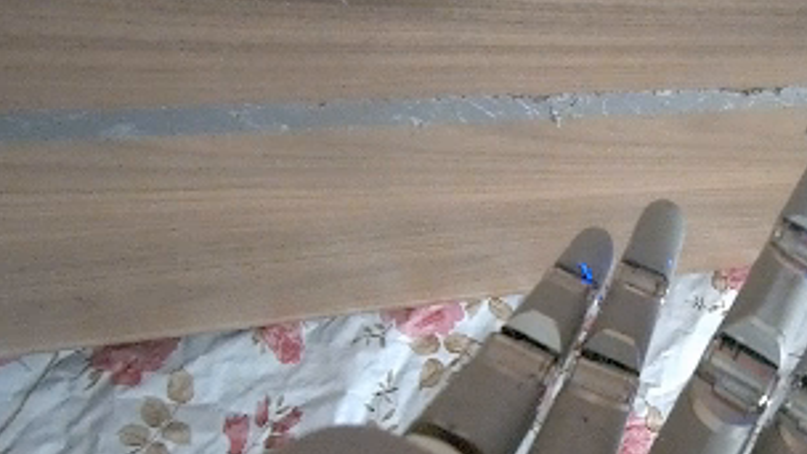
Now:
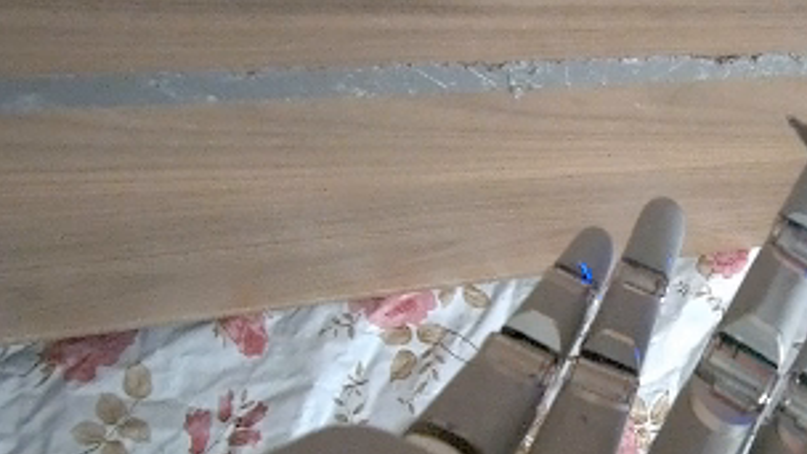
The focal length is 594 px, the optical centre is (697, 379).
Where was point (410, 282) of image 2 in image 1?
[440, 294]
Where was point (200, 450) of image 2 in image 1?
[238, 452]
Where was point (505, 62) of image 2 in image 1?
[550, 94]
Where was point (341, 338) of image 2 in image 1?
[372, 347]
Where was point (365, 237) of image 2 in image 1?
[403, 252]
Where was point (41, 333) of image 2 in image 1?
[90, 339]
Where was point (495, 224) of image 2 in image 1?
[525, 240]
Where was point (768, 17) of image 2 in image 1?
[792, 54]
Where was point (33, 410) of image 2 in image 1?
[81, 412]
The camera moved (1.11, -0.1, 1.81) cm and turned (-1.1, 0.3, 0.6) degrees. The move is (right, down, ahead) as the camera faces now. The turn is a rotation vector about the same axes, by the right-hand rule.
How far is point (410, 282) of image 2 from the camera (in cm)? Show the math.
Same point in image 1: (440, 294)
Lens distortion: small
Without the rotation = (440, 294) rotated by (1.1, -0.3, -0.6) degrees = (435, 285)
Disparity in x = 435 − 410 = 25 px
Pixels from centre = 435 − 697 = -262 px
Depth = (focal length × move right − pixels from centre × move ahead) / disparity = (594 × 1.11 − (-262) × 1.81) / 25 = (659.34 − (-474.22)) / 25 = 1133.56 / 25 = 45.3 cm
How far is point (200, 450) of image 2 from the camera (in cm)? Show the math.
Same point in image 1: (238, 452)
Lens distortion: small
Without the rotation = (238, 452) rotated by (1.1, -0.3, -0.6) degrees = (235, 446)
Disparity in x = 235 − 200 = 35 px
Pixels from centre = 235 − 697 = -462 px
Depth = (focal length × move right − pixels from centre × move ahead) / disparity = (594 × 1.11 − (-462) × 1.81) / 35 = (659.34 − (-836.22)) / 35 = 1495.56 / 35 = 42.7 cm
